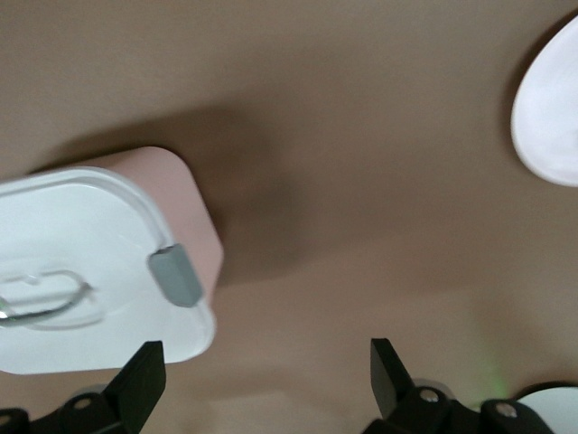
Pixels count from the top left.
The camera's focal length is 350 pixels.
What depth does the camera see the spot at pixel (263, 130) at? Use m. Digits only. 0.401
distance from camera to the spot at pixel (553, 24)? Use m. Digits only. 0.321
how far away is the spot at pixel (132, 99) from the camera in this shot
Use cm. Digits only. 39.9
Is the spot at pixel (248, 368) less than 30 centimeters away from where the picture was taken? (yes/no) no
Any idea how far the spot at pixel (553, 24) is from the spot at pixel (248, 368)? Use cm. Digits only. 62.8
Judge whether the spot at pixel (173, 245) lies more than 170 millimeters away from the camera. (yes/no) yes
